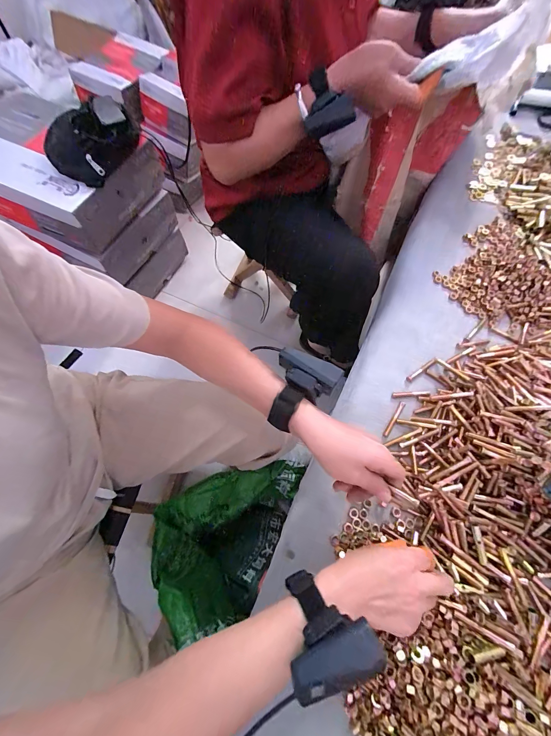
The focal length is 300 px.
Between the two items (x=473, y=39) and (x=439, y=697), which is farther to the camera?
(x=473, y=39)

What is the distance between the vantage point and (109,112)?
2.182 ft

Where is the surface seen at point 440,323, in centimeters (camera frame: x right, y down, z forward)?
(27.3, -7.4, 49.9)

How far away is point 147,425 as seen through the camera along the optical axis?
17.43 inches

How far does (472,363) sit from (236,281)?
0.74 meters

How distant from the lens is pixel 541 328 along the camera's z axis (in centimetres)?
50.1

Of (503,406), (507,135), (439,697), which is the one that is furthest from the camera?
(507,135)

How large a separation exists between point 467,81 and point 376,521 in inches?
24.59

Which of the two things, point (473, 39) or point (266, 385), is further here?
point (473, 39)

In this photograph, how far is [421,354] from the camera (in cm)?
47.5

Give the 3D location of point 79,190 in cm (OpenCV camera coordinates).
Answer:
(-42.5, -38.4, 65.5)

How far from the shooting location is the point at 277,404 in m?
0.32

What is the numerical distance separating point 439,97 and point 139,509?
3.183 ft

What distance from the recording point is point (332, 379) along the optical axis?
32.0 centimetres

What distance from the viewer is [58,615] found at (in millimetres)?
348

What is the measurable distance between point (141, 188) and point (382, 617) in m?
0.95

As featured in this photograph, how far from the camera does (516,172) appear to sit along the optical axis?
0.63 m

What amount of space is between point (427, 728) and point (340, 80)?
0.78 metres

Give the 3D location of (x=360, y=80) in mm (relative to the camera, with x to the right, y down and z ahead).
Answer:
(124, -417, 440)

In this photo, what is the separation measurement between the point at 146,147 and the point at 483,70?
661 millimetres

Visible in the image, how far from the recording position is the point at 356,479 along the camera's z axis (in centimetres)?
30.7

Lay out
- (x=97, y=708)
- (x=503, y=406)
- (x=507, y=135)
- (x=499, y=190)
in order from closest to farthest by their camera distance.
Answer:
1. (x=97, y=708)
2. (x=503, y=406)
3. (x=499, y=190)
4. (x=507, y=135)

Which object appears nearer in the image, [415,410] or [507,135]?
[415,410]
